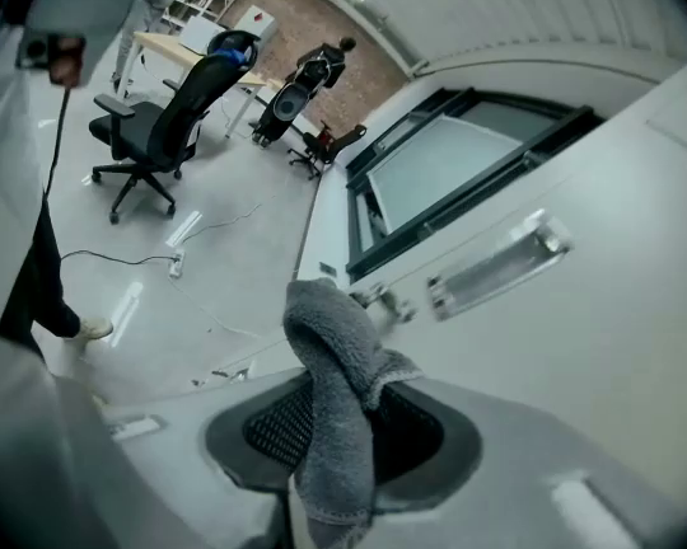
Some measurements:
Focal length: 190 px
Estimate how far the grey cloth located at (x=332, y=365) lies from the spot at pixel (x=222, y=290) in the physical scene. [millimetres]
The distance is about 1244 mm.

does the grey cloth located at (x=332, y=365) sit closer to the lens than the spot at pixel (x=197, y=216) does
yes

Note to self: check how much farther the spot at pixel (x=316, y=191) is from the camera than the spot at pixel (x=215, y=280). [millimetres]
My estimate is 1661 mm.

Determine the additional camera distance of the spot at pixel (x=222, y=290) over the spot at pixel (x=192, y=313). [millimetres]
The spot at pixel (x=222, y=290) sits 191 mm further back.

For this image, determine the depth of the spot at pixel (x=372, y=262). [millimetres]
1519 mm or so.

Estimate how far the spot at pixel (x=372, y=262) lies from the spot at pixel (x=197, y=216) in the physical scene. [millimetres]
Roughly 1370 mm in a straight line.

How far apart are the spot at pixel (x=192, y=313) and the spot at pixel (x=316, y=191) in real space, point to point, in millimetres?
About 2400 mm.

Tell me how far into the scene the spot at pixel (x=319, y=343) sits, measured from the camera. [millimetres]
95 mm, roughly.

